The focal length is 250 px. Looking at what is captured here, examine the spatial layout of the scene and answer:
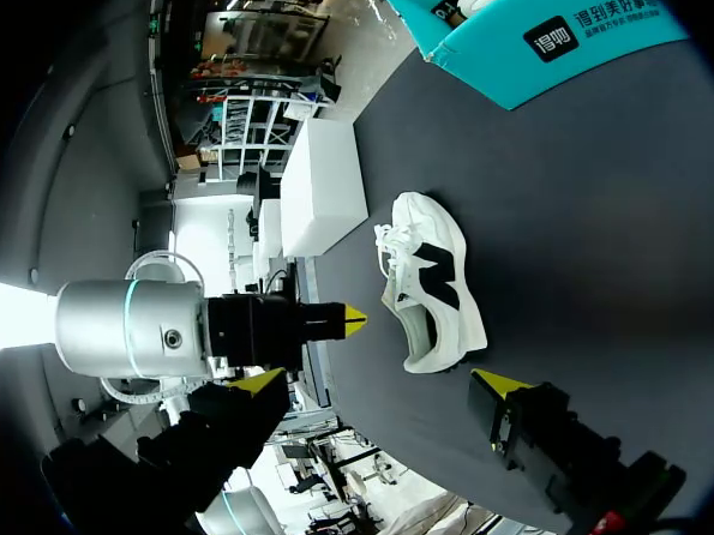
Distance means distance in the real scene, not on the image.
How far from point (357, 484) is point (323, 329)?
9.045ft

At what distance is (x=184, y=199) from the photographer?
411.4cm

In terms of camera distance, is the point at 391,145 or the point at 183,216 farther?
the point at 183,216

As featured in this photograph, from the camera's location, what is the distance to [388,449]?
60.0 cm

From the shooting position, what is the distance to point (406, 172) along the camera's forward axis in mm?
467

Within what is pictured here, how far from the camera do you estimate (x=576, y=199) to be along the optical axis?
0.638ft

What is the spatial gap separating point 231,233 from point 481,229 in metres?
4.19

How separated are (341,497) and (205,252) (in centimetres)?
450.7

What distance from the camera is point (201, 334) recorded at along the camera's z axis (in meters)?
0.19

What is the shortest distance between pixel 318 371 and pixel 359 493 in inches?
78.27

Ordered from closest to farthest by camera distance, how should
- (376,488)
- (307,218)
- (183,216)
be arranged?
(307,218), (376,488), (183,216)

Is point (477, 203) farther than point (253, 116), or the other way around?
point (253, 116)

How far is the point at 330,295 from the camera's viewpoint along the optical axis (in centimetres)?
87.4

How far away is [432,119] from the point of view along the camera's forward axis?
0.39 metres

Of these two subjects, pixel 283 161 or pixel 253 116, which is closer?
pixel 253 116

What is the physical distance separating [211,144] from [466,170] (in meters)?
4.17

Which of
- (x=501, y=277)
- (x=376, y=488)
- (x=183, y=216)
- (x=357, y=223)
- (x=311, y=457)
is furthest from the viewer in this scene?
(x=183, y=216)

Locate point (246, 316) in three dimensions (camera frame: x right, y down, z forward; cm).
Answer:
(-10.6, 4.5, 22.2)

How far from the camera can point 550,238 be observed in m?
0.23

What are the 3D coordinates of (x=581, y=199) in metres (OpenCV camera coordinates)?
(0.244, -0.081, 0.189)

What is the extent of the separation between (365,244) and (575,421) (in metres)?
0.60

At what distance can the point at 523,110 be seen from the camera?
0.23m

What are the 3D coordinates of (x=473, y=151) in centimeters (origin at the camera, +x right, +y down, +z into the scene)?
(17.0, -17.8, 32.2)
